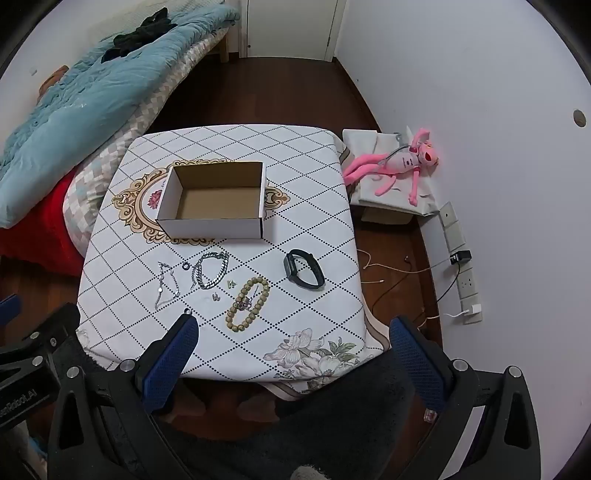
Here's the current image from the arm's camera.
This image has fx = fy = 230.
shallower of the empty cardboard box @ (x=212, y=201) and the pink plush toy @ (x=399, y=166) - the empty cardboard box
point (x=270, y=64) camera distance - 61.3 in
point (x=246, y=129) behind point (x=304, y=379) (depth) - 7.4 in
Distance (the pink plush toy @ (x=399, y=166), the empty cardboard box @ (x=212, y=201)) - 28.6 in
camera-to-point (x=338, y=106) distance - 52.4 in
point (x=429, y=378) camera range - 2.6 in
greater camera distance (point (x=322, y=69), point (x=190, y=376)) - point (x=322, y=69)
